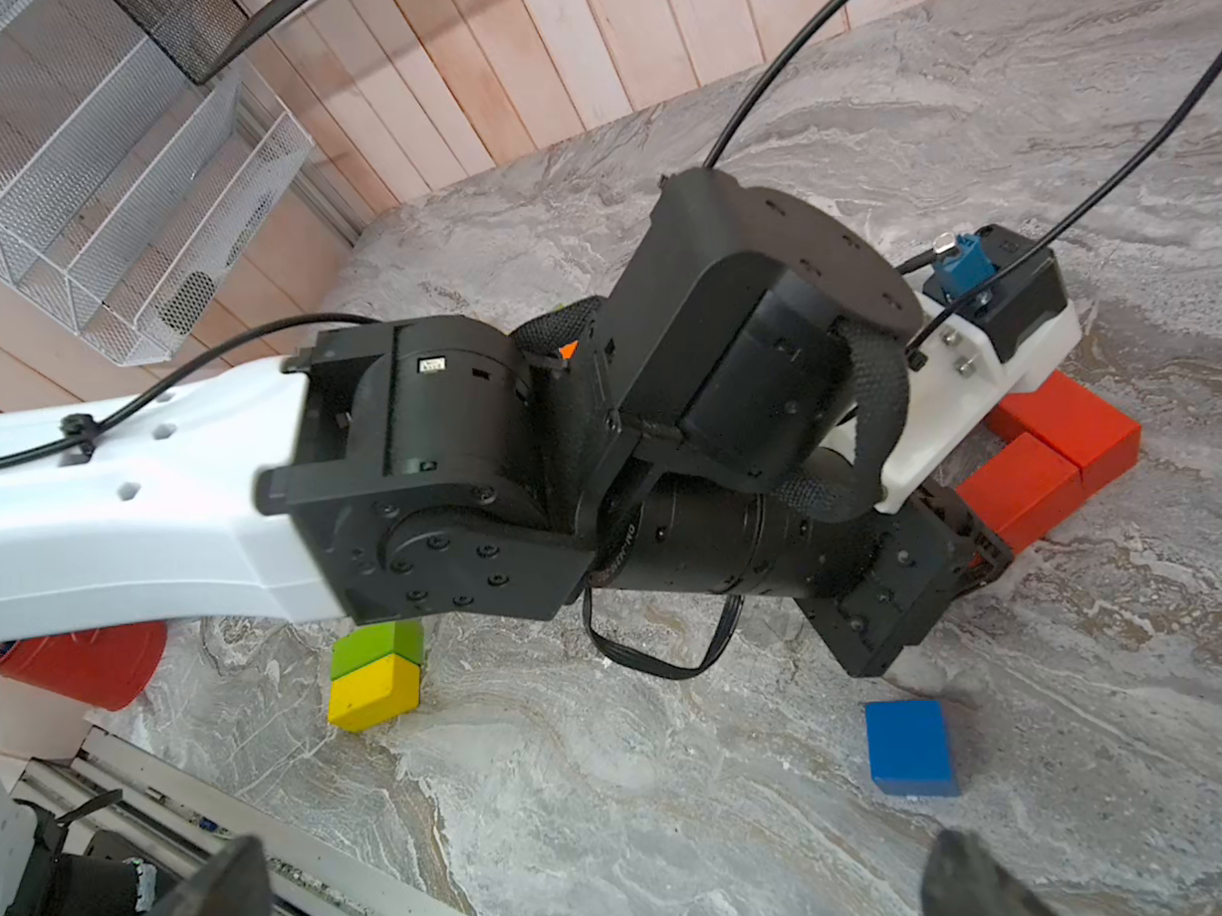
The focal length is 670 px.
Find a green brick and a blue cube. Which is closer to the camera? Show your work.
Green brick: pixel (403, 644), depth ≈ 47.1 cm
Blue cube: pixel (908, 740), depth ≈ 27.8 cm
Comparison: 27.8 < 47.1
Closer: blue cube
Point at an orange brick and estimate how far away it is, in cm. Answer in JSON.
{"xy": [1028, 491], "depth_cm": 30.3}
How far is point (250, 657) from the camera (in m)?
0.592
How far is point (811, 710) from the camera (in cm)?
33.0
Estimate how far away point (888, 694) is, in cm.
31.7
